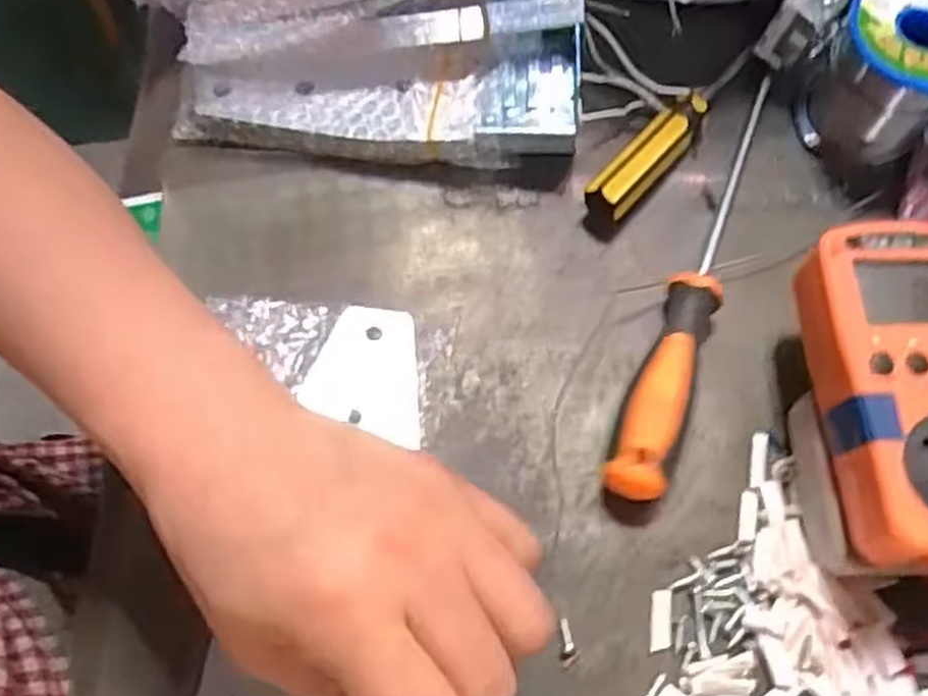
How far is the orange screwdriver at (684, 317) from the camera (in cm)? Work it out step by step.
Edge pixels: (763, 78), (636, 508)
Physical size parallel to the image plane ~ 19.9 cm
Apparent size = sqrt((763 - 636)**2 + (508 - 78)**2) = 448 px
Focal length ~ 800 px
Depth = focal length * physical size / apparent size = 800 * 19.9 / 448 = 35.5 cm
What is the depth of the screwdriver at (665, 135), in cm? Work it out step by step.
Edge pixels: (743, 55), (587, 227)
Physical size parallel to the image plane ~ 11.2 cm
Apparent size = sqrt((743 - 587)**2 + (227 - 55)**2) = 232 px
Depth = focal length * physical size / apparent size = 800 * 11.2 / 232 = 38.6 cm
